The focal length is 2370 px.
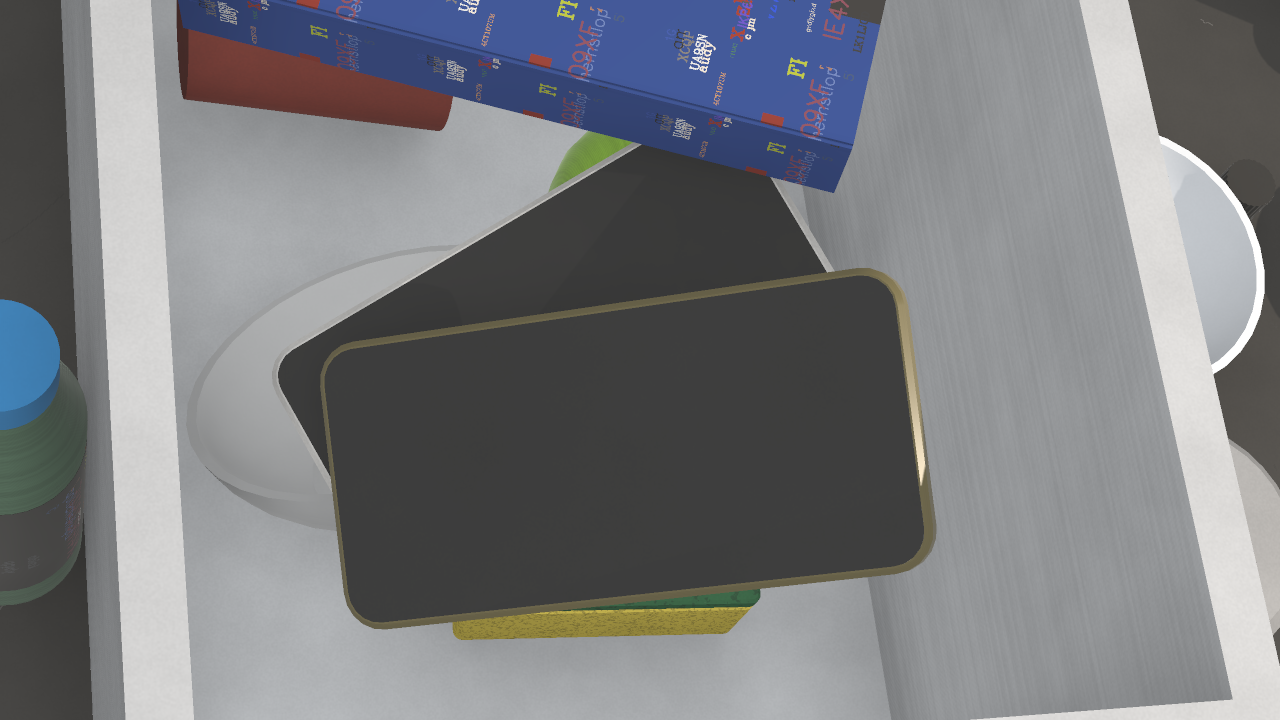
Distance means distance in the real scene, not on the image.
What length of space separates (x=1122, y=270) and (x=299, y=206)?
0.976 ft

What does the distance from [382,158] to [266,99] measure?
0.054 m

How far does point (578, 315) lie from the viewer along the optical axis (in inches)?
23.88

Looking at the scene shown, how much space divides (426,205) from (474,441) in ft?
0.609

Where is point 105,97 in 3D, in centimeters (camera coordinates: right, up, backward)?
(-12.0, 5.9, -53.2)

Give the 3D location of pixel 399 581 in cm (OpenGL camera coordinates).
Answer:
(-6.3, -5.8, -61.9)

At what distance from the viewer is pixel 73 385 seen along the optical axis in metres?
0.622

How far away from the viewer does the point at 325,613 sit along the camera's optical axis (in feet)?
2.371

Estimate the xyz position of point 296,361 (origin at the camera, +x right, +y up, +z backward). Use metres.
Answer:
(-0.092, 0.000, -0.636)

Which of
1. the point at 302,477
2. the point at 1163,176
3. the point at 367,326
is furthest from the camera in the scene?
the point at 302,477

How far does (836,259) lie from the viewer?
31.00 inches

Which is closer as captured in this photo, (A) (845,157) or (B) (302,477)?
(A) (845,157)

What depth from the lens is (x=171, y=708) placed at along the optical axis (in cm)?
48.4

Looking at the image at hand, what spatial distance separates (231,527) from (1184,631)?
0.304 metres

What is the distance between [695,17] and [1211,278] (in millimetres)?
298

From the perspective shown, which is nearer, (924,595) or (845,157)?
(845,157)

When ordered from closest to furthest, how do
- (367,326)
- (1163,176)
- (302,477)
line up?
(1163,176) → (367,326) → (302,477)

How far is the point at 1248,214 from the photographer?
849 millimetres

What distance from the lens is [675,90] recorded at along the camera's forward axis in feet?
1.976

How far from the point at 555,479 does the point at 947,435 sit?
14.5cm

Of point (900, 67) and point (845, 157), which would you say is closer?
point (845, 157)

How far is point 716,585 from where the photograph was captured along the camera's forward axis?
59.5 centimetres

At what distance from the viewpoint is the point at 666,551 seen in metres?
0.599
